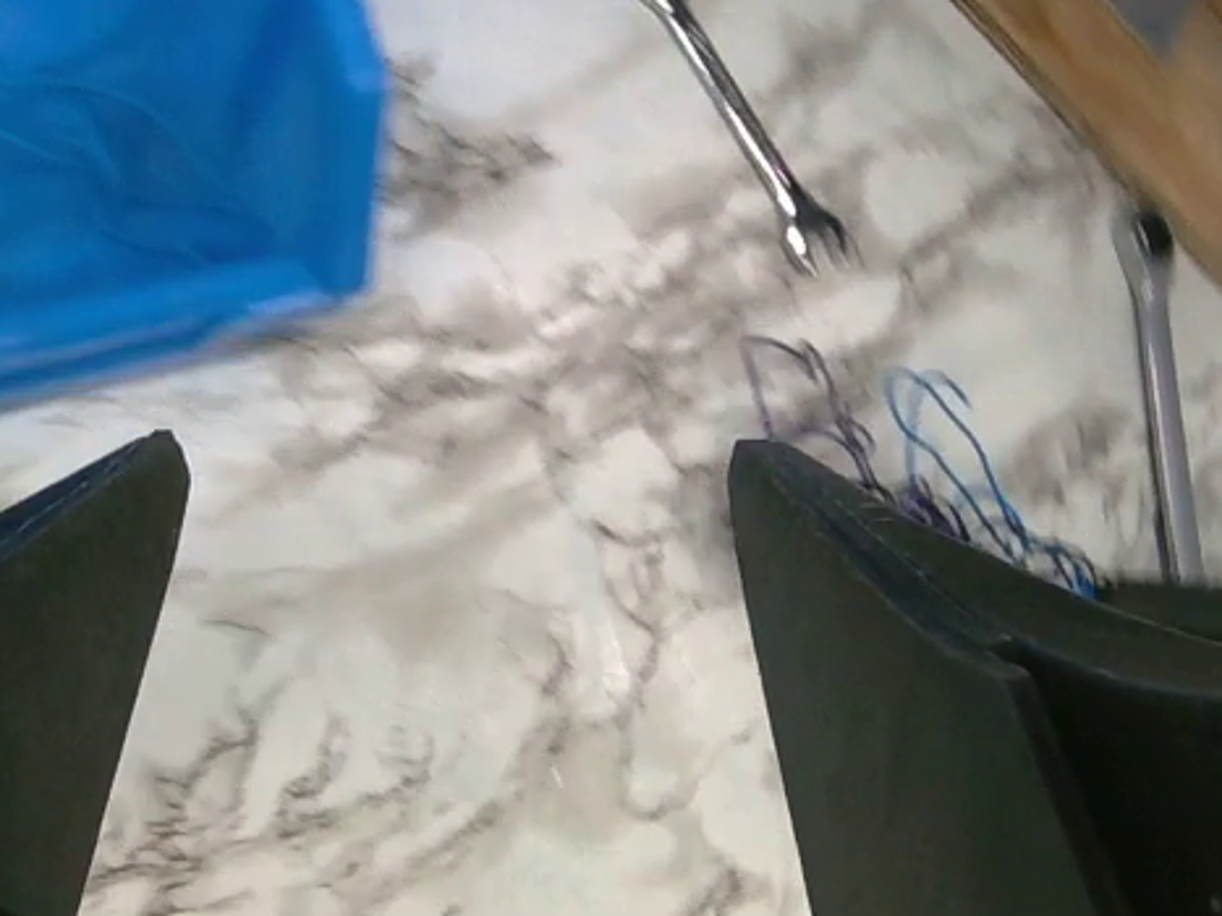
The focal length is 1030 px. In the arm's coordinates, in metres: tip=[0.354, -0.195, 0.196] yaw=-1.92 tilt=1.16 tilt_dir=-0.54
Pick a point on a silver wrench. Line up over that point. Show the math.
Silver wrench: at (809, 234)
Going straight down, the gripper lands at: (251, 535)
Error right in the picture: about 0.212 m
Error up in the picture: about 0.124 m
Picture right, in the arm's axes = (cos(yaw), sin(yaw)) = (cos(-1.92), sin(-1.92)) = (-0.342, -0.940)
Picture up, in the arm's axes = (-sin(yaw), cos(yaw)) = (0.940, -0.342)
Move = error right * picture right + error up * picture up = 0.212 * (-0.342, -0.940) + 0.124 * (0.940, -0.342) = (0.044, -0.242) m
Target = tip + move = (0.354, -0.195) + (0.044, -0.242) = (0.398, -0.437) m
Length of the move = sqrt(0.044^2 + (-0.242)^2) = 0.246 m
Lined up already (within 0.02 m)? 0.246 >= 0.02, so no
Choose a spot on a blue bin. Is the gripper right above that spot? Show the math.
Blue bin: at (24, 77)
Going straight down, the gripper lands at: (251, 535)
Error right in the picture: about -0.077 m
Error up in the picture: about 0.132 m
Picture right, in the arm's axes = (cos(yaw), sin(yaw)) = (cos(-1.92), sin(-1.92)) = (-0.342, -0.940)
Picture up, in the arm's axes = (-sin(yaw), cos(yaw)) = (0.940, -0.342)
Move = error right * picture right + error up * picture up = -0.077 * (-0.342, -0.940) + 0.132 * (0.940, -0.342) = (0.150, 0.027) m
Target = tip + move = (0.354, -0.195) + (0.150, 0.027) = (0.504, -0.168) m
Length of the move = sqrt(0.150^2 + 0.027^2) = 0.152 m
Lined up (within 0.02 m)? 0.152 >= 0.02, so no
